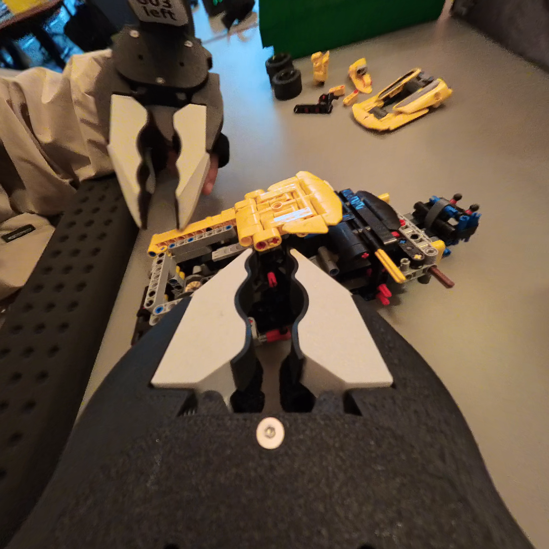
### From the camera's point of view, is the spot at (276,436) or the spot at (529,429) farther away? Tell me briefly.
Probably the spot at (529,429).

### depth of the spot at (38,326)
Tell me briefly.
About 21.9 cm from the camera.

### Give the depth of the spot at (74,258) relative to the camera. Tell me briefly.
Somewhere near 25.3 cm.

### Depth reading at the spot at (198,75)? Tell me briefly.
I'd say 18.6 cm.

